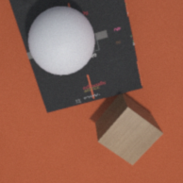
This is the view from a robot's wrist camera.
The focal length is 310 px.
camera-nearest of the ball at (61,41) and the cube at (127,129)	The ball.
the spot at (173,17) observed depth	36 centimetres.
lens-to-spot at (87,102) distance	37 centimetres.
the spot at (90,116) camera range	39 centimetres.
the spot at (169,2) depth estimate	36 centimetres.
direct distance the cube at (127,129)–the spot at (173,17)	14 centimetres.
